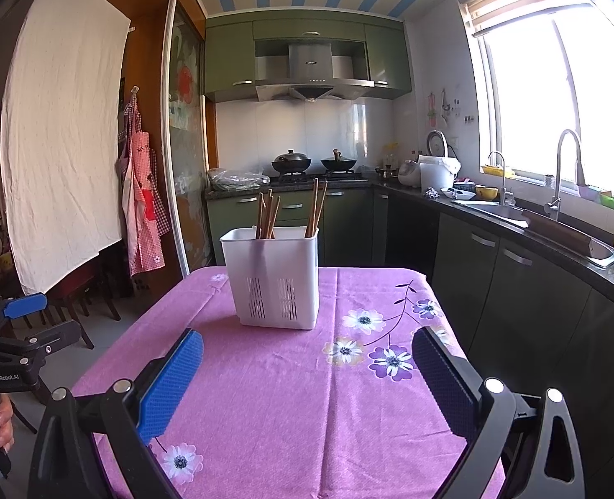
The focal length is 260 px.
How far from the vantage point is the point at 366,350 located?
0.35 m

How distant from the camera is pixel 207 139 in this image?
1956 millimetres

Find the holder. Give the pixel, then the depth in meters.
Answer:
(273, 273), 0.375 meters

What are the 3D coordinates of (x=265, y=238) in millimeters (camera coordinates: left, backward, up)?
(58, -360, 15)

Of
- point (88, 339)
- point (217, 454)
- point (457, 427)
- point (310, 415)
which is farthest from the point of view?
point (88, 339)

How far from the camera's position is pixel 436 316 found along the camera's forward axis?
40.7cm

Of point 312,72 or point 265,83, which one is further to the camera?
point 312,72

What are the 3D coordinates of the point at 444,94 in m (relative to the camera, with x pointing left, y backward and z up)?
(-1.048, -1.506, 1.198)

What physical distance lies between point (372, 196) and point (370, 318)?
164.7 centimetres

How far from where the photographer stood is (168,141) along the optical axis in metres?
1.13

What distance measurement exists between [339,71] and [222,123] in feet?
4.03

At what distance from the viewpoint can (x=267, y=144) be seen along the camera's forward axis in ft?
7.27

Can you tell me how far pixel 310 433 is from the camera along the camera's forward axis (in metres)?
0.23

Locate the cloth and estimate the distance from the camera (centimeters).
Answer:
(306, 403), 26.8 centimeters

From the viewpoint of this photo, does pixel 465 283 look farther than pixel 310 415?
Yes

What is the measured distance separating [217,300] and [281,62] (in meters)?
2.36

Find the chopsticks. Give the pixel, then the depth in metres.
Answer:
[271, 217], 0.347 metres

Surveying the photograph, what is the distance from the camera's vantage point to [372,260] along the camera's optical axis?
6.865 feet

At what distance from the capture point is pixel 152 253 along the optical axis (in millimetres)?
1214

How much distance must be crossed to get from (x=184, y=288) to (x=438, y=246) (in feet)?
3.54
